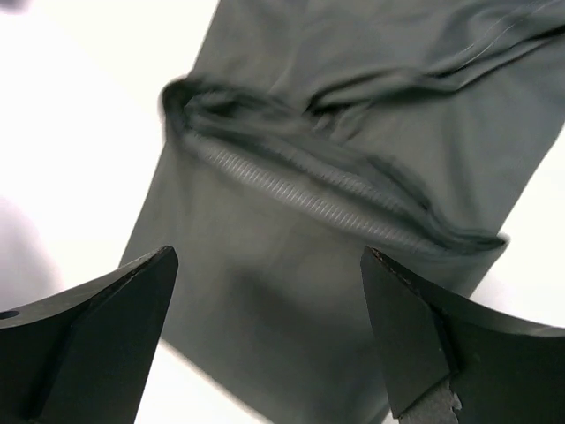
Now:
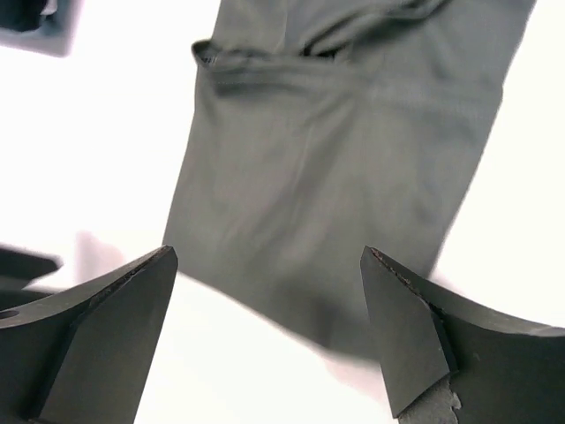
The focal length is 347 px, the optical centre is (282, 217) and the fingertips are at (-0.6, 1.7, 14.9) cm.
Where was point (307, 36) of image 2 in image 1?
[322, 83]
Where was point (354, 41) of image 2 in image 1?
[373, 99]
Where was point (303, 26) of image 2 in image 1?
[317, 70]
